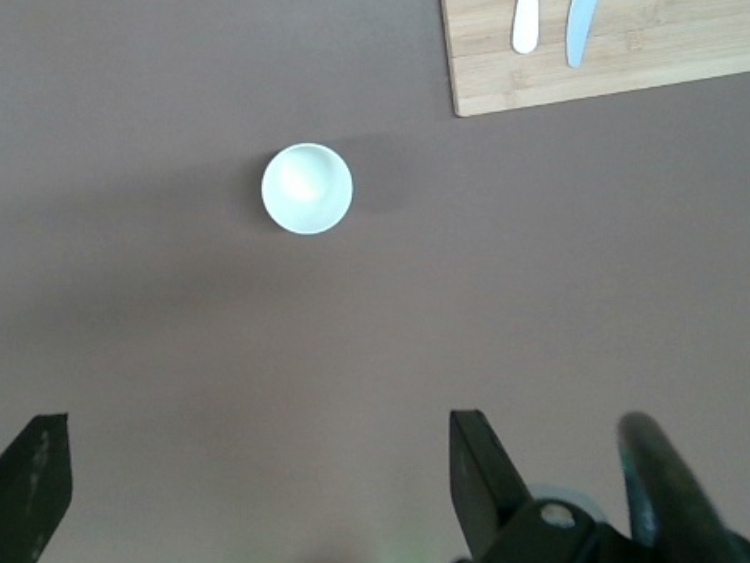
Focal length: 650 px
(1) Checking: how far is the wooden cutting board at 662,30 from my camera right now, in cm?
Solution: 59.2 cm from the camera.
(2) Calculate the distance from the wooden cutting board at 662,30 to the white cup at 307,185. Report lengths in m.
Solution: Straight line: 0.358 m.
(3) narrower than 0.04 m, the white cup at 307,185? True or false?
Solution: False.
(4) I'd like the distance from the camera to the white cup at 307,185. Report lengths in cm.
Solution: Roughly 60.1 cm.
